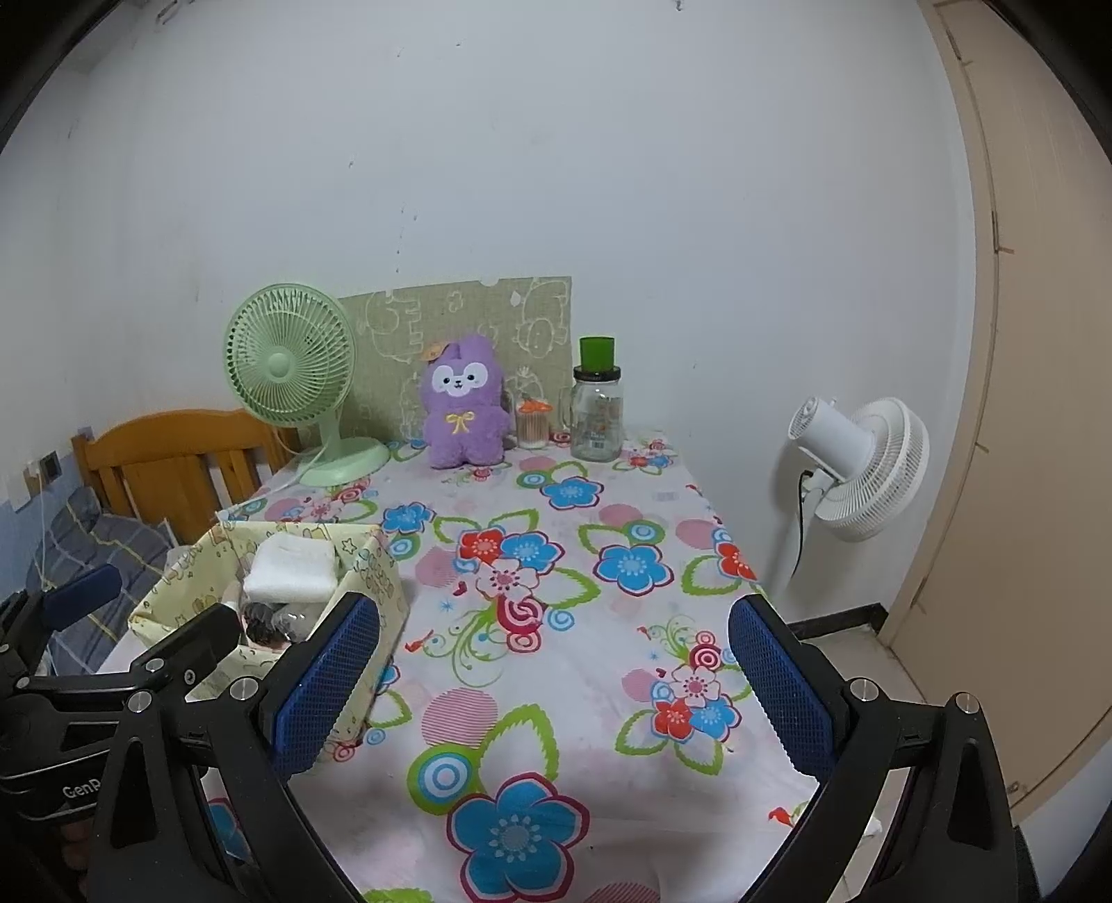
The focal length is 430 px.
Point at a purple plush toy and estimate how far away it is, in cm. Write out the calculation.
Pixel: (469, 421)
Edge pixels: (423, 404), (500, 398)
Size in the image = √((500 - 423)² + (404 - 398)²) = 77 px
Physical size ≈ 12.6 cm
Depth = focal length × physical size / size in the image = 430 × 12.6 / 77 = 70.4 cm
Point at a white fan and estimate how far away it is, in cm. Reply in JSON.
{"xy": [870, 456], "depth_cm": 61.4}
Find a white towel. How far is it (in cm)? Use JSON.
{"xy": [295, 569], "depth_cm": 26.3}
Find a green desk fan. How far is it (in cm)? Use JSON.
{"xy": [291, 340], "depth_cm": 48.9}
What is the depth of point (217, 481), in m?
0.797
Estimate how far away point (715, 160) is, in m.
0.579
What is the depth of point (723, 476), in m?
0.852
